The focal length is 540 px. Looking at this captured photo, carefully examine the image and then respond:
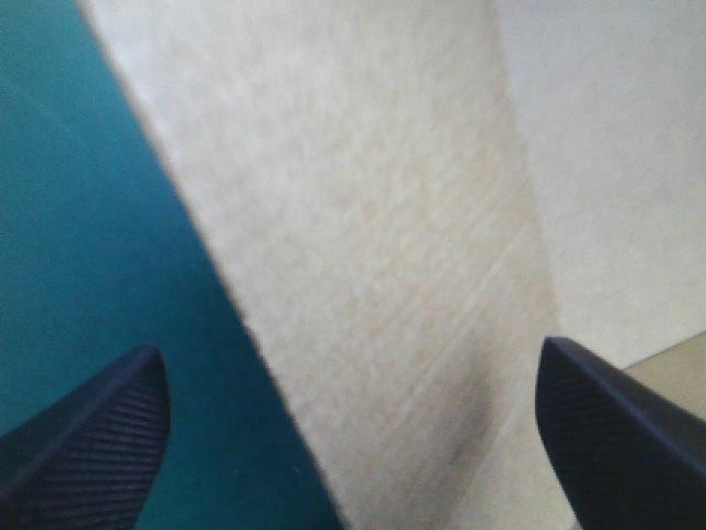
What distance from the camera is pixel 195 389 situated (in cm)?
20.7

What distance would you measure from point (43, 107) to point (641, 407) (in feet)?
0.631

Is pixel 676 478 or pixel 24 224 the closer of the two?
pixel 676 478

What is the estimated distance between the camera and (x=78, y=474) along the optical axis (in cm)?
8.4

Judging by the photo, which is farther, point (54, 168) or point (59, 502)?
point (54, 168)

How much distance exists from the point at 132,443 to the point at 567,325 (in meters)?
0.178

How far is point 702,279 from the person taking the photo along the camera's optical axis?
22.9 centimetres

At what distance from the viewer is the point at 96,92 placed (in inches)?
7.48

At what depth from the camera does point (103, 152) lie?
0.632 feet

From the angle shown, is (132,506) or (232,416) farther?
(232,416)

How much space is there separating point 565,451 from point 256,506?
15.0 centimetres

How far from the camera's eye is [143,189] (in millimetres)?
196

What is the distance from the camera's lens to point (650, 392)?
92 mm

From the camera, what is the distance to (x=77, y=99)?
189mm

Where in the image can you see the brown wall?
(364, 221)

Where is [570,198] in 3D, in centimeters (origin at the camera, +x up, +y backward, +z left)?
(1.6, -21.8, -8.8)

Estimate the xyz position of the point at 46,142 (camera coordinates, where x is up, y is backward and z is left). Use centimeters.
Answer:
(3.2, -18.8, 10.3)

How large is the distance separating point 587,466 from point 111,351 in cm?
16.3
